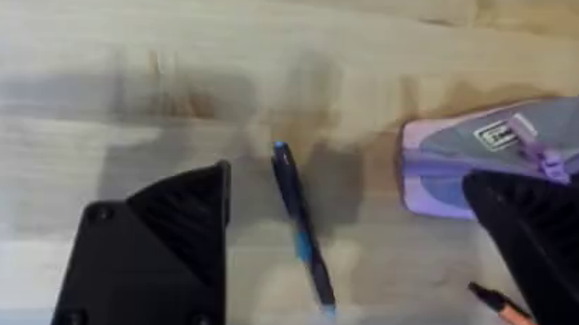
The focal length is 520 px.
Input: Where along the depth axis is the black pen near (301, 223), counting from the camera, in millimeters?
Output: Around 379 millimeters.
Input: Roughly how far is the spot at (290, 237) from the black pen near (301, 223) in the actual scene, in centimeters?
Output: 1.7 centimeters or so.
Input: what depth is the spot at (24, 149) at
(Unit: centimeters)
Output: It's about 32.7 centimeters away.
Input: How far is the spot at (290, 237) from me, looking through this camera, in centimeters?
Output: Approximately 38.9 centimeters.
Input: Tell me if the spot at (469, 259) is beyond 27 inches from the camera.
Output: No
